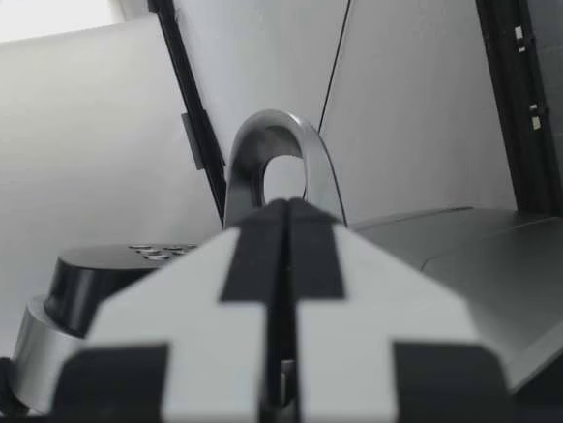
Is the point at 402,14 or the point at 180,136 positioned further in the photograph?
the point at 180,136

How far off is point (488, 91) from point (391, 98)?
10.4 cm

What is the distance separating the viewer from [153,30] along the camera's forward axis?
0.88m

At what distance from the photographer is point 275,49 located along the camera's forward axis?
639 mm

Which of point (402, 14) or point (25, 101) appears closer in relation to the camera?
point (402, 14)

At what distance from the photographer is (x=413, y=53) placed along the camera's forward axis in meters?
0.47

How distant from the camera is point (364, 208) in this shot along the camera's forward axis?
588 mm

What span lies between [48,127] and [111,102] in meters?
0.10

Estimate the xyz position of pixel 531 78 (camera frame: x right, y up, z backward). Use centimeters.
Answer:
(14.5, 7.7, -35.9)

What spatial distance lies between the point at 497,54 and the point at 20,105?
0.71m

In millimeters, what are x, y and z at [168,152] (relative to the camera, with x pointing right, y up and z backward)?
(-165, 86, -901)

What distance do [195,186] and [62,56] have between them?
0.855 feet

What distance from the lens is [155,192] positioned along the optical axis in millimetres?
910

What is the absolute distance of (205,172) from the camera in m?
0.91

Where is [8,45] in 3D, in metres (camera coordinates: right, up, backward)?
(-0.381, 0.231, -0.858)

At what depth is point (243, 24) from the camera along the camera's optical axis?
0.68 meters

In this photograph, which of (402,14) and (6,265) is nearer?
(402,14)

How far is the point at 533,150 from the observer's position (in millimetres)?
364

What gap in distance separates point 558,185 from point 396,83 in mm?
172

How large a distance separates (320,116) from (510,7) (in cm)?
27.0

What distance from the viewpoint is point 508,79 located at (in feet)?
1.20
